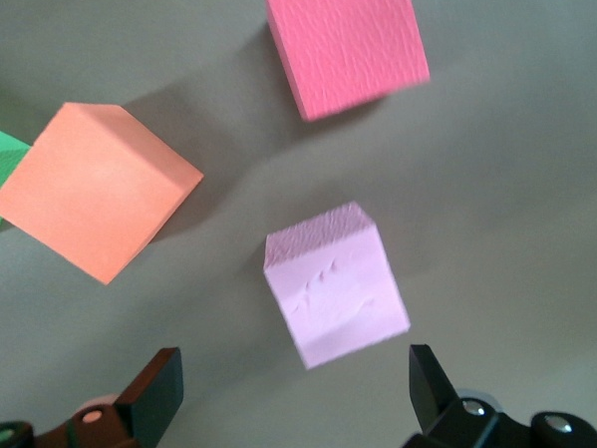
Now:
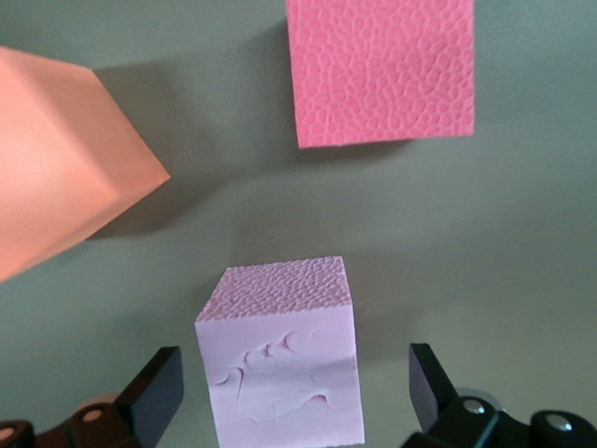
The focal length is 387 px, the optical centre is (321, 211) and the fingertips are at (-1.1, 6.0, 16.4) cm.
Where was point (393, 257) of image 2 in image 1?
[394, 191]
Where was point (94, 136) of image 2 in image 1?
[149, 153]
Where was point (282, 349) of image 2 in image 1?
[332, 273]
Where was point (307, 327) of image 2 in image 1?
[347, 251]
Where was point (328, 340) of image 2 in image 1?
[364, 257]
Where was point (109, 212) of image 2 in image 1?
[174, 207]
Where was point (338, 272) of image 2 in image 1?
[356, 211]
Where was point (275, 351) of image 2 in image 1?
[327, 276]
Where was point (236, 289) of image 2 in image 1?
[283, 244]
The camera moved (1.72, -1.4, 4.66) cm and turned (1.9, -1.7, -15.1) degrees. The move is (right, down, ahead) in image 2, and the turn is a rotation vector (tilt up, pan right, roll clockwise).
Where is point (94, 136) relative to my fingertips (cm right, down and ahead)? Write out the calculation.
In image 1: (149, 153)
Lens distortion: small
Corrected for the turn = (149, 153) rotated by (-1.9, 1.7, 15.1) degrees = (182, 126)
Shift in x = 182 − 94 = 88 px
Pixels from centre = 182 − 321 = -139 px
Depth = (focal length × move right − pixels from centre × move ahead) ÷ shift = (387 × 1.72 − (-139) × 4.66) ÷ 88 = (665.64 − (-647.74)) ÷ 88 = 1313.38 ÷ 88 = 14.9 cm
Right of the camera = (x − centre x) × depth ÷ focal length = (94 − 321) × 14.9 ÷ 387 = -8.7 cm
Down from the camera = (y − centre y) × depth ÷ focal length = (136 − 211) × 14.9 ÷ 387 = -2.9 cm
Offset = (right, down, depth) − fingertips = (-8.7, -2.9, 14.9) − (-1.1, 6.0, 16.4) = (-7.6, -8.9, -1.5) cm
Between the fingers? no
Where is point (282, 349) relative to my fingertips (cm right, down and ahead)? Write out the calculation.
In image 1: (332, 273)
Lens distortion: small
Corrected for the turn = (332, 273) rotated by (-1.9, 1.7, 15.1) degrees = (325, 288)
Shift in y = 288 − 349 = -61 px
Pixels from centre = 288 − 211 = 77 px
Depth = (focal length × move down − pixels from centre × move ahead) ÷ shift = (387 × (-1.4) − 77 × 4.66) ÷ (-61) = (-541.8 − 358.82) ÷ (-61) = -900.62 ÷ (-61) = 14.8 cm
Right of the camera = (x − centre x) × depth ÷ focal length = (282 − 321) × 14.8 ÷ 387 = -1.5 cm
Down from the camera = (y − centre y) × depth ÷ focal length = (349 − 211) × 14.8 ÷ 387 = 5.3 cm
Offset = (right, down, depth) − fingertips = (-1.5, 5.3, 14.8) − (-1.1, 6.0, 16.4) = (-0.4, -0.7, -1.6) cm
Between the fingers? yes
